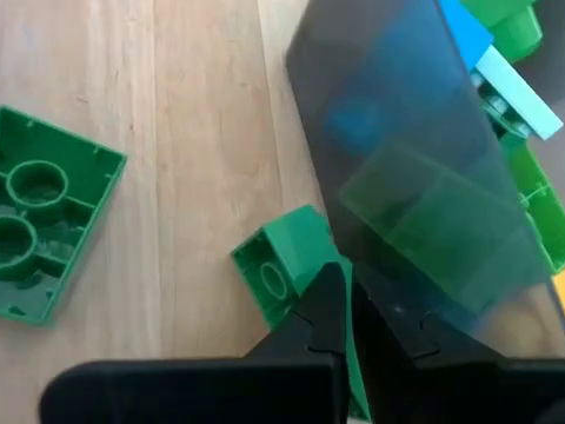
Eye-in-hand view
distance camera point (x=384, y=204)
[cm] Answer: About 12.6 cm
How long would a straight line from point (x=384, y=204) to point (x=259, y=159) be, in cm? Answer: About 5.5 cm
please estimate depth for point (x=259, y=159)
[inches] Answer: About 6.1 in
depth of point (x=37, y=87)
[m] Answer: About 0.129 m
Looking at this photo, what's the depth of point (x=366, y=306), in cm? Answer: About 8.1 cm
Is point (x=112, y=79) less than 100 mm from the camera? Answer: No
